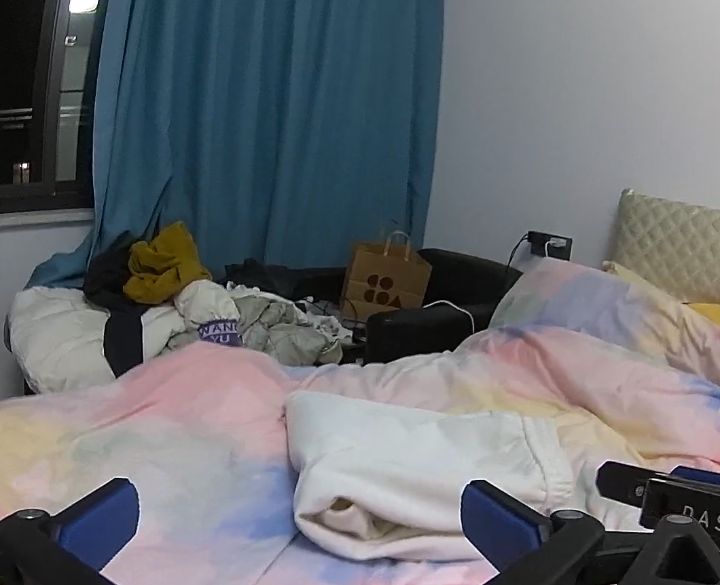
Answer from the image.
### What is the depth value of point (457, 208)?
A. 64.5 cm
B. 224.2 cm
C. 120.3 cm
B.

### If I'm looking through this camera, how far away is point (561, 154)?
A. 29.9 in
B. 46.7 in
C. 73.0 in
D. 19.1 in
C.

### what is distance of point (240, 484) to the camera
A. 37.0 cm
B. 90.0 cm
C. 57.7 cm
C.

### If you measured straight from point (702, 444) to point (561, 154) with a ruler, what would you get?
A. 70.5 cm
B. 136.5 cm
B.

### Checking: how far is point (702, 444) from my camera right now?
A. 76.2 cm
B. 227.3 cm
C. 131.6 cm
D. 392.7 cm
A.

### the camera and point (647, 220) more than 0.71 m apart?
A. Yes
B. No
A.

